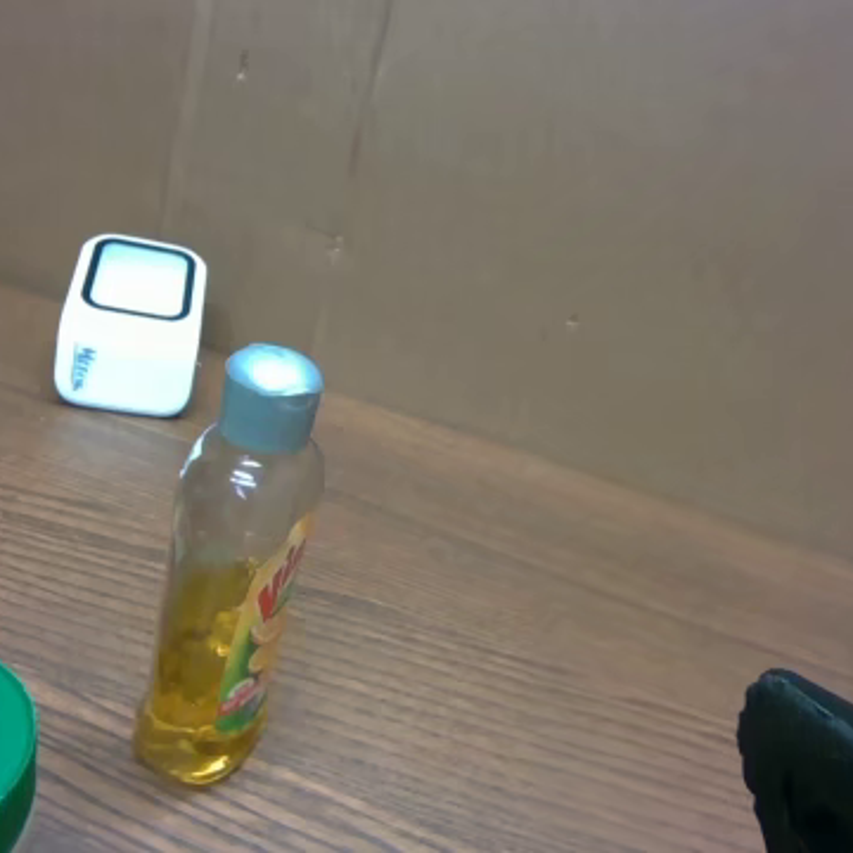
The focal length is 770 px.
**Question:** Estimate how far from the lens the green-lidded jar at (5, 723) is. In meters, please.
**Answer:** 0.194 m.

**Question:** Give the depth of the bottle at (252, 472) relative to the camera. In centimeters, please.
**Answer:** 23.9 cm.

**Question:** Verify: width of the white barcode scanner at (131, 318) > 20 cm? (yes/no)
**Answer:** No.

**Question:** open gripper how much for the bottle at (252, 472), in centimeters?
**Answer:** 3.9 cm.

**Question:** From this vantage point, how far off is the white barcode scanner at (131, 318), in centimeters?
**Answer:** 51.0 cm.

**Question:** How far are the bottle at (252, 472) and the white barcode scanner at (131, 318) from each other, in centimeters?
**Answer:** 30.9 cm.

